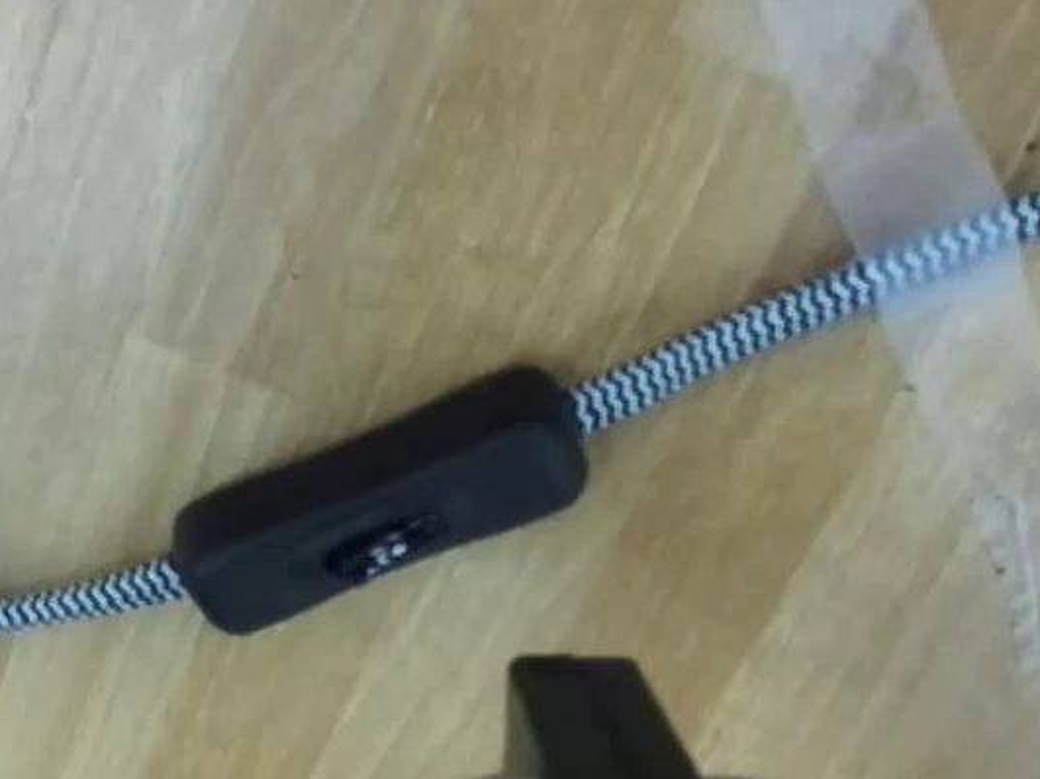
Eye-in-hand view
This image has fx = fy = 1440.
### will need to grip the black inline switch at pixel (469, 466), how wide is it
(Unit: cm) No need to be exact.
My estimate is 2 cm.

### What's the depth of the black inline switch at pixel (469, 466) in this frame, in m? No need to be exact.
Looks like 0.19 m.

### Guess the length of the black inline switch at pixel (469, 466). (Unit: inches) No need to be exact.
Maybe 2 in.

